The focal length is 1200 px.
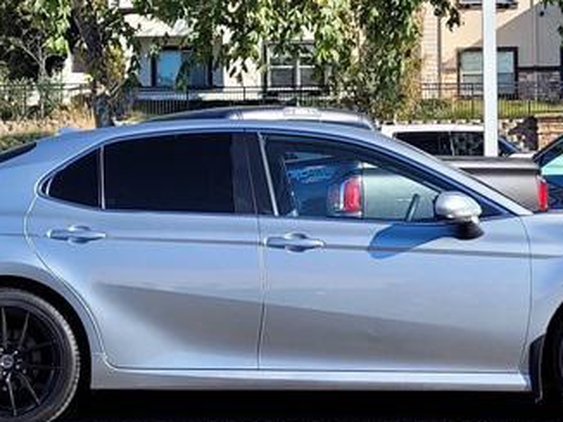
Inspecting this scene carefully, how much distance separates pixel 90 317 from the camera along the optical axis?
6.21 meters

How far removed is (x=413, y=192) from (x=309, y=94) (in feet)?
83.2

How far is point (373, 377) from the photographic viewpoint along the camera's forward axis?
616cm

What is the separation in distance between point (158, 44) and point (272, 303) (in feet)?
51.4

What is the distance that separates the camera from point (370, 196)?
6.25 meters

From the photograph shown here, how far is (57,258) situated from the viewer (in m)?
6.23

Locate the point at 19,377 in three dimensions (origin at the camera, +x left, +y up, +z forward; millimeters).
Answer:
(1365, -869, 6306)

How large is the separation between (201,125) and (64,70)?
36.6 meters

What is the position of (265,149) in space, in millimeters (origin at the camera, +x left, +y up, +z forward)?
(87, 327, 6377)

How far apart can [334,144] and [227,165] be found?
58 centimetres

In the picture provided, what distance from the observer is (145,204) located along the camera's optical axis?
637 centimetres

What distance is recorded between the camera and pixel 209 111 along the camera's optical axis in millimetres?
7131

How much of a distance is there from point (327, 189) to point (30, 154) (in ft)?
5.39

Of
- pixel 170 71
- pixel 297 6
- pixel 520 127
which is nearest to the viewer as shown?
pixel 297 6

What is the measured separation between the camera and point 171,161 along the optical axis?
21.1 ft

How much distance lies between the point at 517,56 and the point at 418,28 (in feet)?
85.6

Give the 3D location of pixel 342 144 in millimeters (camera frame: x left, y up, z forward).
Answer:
(-325, 352, 6315)

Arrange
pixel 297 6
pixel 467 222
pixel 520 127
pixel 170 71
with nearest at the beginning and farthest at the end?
pixel 467 222, pixel 297 6, pixel 520 127, pixel 170 71

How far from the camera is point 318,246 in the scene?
6.14m

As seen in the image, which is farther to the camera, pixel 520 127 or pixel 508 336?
pixel 520 127

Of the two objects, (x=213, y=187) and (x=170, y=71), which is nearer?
(x=213, y=187)

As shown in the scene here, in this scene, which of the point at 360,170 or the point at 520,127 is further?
the point at 520,127

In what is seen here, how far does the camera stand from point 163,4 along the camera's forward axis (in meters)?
13.4
